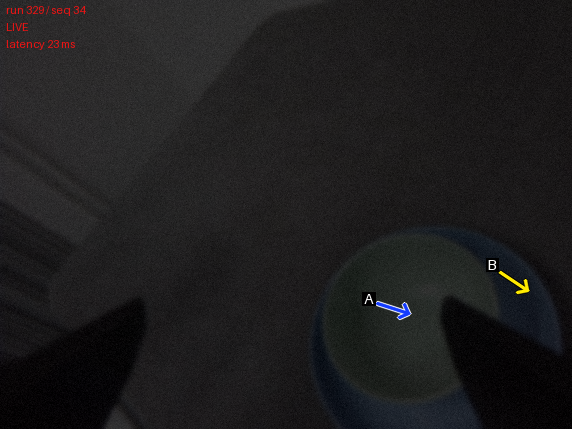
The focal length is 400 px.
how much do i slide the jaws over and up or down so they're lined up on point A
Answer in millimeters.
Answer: Right: 103mm / down: 143mm
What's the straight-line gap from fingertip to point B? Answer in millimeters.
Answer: 267mm
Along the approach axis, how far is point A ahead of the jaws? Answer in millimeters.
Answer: 201mm
